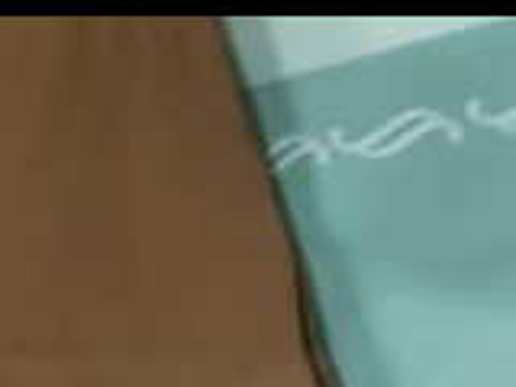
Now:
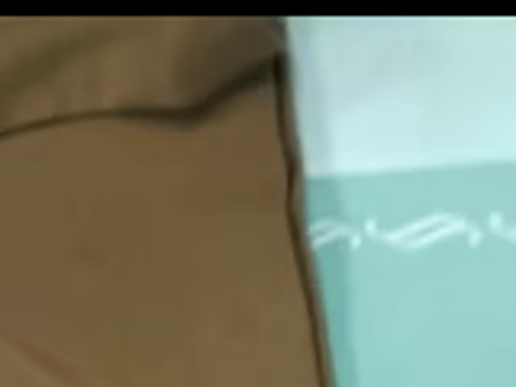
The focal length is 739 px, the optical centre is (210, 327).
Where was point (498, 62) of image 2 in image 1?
out of view
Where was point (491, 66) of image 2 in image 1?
out of view
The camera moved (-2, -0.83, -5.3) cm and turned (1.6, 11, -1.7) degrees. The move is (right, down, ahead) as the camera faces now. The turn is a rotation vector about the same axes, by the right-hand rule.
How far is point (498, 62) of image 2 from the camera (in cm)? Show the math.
In image 1: out of view, so can't triangulate
Estimated depth ≈ 19.0 cm
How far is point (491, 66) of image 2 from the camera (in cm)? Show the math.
In image 1: out of view, so can't triangulate
Estimated depth ≈ 19.2 cm
